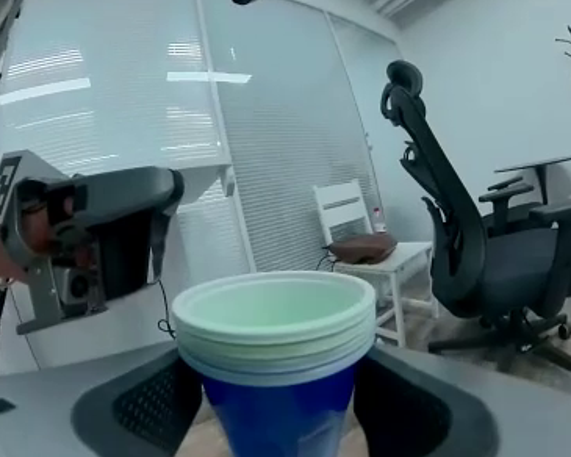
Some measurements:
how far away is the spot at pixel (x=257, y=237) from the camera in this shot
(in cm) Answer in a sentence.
From the viewpoint of this photo, the spot at pixel (x=257, y=237) is 117.5 centimeters away.
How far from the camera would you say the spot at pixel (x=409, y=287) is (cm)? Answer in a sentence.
The z-distance from the camera to the spot at pixel (x=409, y=287) is 165.1 centimeters.
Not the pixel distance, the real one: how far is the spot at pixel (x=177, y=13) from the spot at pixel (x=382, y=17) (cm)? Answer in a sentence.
The distance from the spot at pixel (x=177, y=13) to the spot at pixel (x=382, y=17) is 233.9 centimeters.
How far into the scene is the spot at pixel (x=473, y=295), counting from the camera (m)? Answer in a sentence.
Relative to the camera, the spot at pixel (x=473, y=295) sits at a depth of 0.500 meters.
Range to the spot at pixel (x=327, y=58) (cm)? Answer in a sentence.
From the lens, the spot at pixel (x=327, y=58) is about 153.1 centimeters away.
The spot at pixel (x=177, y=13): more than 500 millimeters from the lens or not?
Yes
